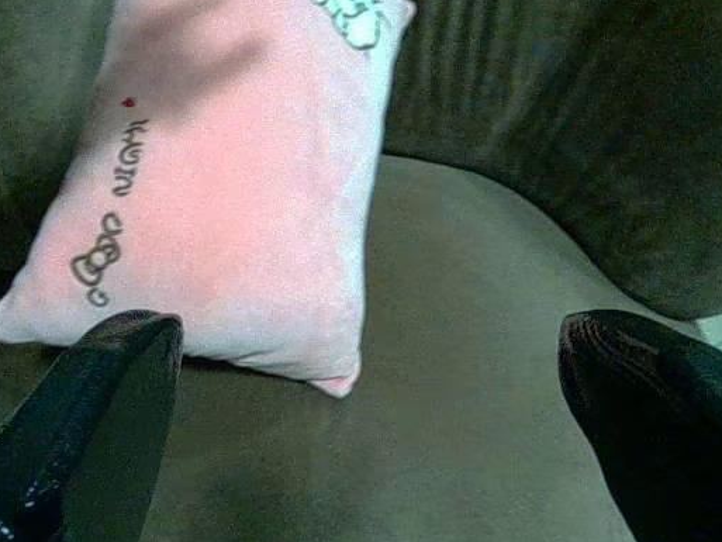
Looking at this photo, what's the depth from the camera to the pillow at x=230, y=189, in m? 0.392 metres from the camera.
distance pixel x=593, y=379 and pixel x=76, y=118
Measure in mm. I'd say 463 millimetres.
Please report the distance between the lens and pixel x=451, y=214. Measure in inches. Around 26.7 inches.
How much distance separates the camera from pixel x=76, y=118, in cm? Somewhere near 44.7 centimetres.
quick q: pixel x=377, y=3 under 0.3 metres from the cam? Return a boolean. false
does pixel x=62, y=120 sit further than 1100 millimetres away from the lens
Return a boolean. false
